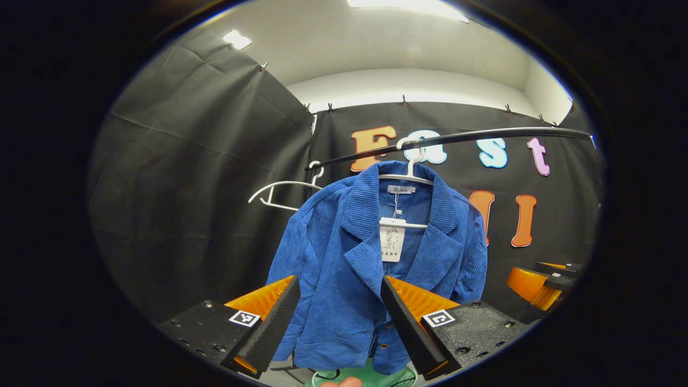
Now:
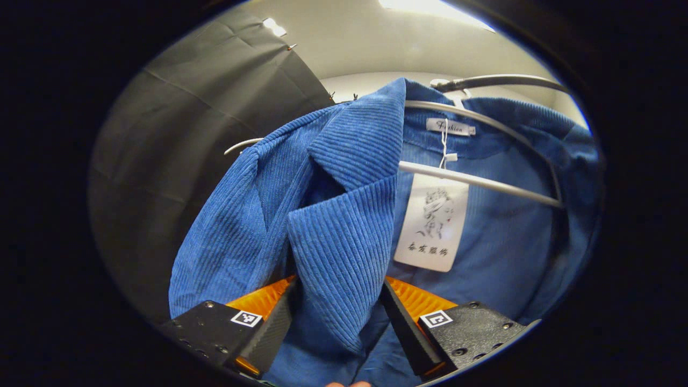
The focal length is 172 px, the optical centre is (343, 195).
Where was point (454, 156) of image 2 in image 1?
[402, 207]
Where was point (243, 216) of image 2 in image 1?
[307, 253]
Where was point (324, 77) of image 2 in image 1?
[297, 81]
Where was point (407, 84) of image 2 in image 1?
[376, 168]
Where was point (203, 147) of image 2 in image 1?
[212, 185]
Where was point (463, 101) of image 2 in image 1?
[413, 165]
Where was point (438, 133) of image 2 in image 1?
[393, 194]
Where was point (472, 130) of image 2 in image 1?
[413, 189]
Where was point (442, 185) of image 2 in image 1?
[394, 226]
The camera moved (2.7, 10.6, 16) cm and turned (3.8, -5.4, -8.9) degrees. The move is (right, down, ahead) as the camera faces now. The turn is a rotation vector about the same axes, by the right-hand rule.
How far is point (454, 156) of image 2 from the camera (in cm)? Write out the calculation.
Match in image 1: (402, 207)
Lens distortion: too large to triangulate
Depth ≈ 13.4 cm
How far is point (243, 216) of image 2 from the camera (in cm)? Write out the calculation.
Match in image 1: (307, 253)
Lens distortion: too large to triangulate
Depth ≈ 12.1 cm
